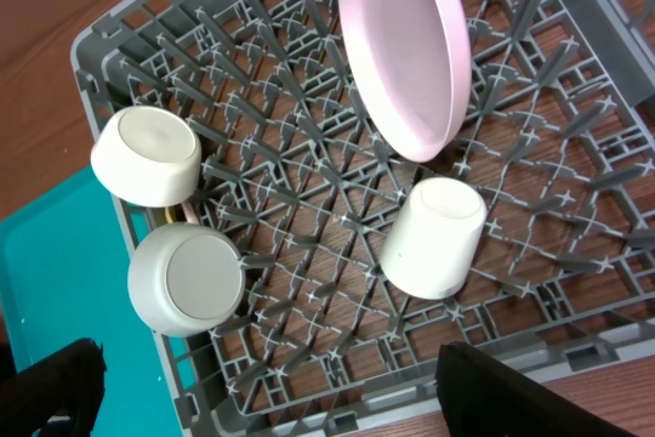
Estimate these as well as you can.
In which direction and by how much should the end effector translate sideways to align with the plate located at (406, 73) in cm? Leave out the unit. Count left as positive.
-11.6
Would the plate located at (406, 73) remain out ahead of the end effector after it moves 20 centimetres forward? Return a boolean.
True
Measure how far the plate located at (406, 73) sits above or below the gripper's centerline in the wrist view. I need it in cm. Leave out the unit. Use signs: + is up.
4.3
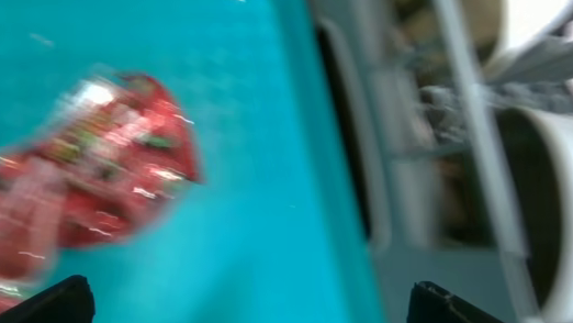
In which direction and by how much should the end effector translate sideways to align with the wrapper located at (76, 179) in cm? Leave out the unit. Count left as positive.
6.9
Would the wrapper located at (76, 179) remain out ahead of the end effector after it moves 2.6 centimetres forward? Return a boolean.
True
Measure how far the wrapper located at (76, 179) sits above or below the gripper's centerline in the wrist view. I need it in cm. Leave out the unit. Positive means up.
0.6
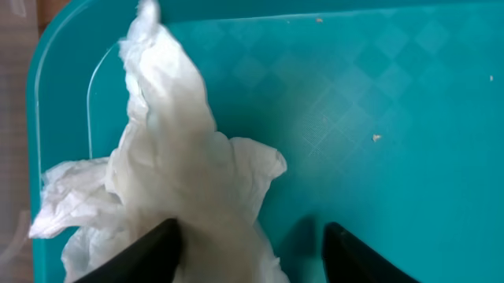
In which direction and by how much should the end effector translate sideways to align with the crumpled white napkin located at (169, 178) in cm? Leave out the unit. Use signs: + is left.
3.0
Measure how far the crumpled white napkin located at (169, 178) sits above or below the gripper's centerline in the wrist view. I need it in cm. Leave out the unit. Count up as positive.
1.8
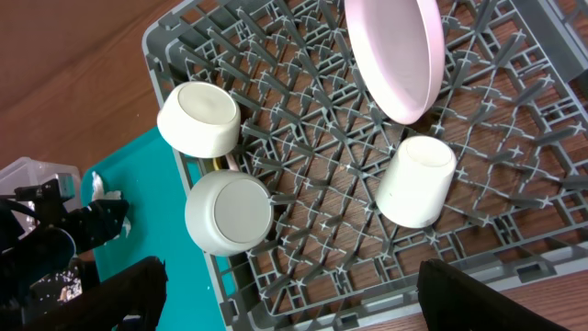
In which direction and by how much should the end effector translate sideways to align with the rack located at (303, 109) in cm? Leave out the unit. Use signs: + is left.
-1.6
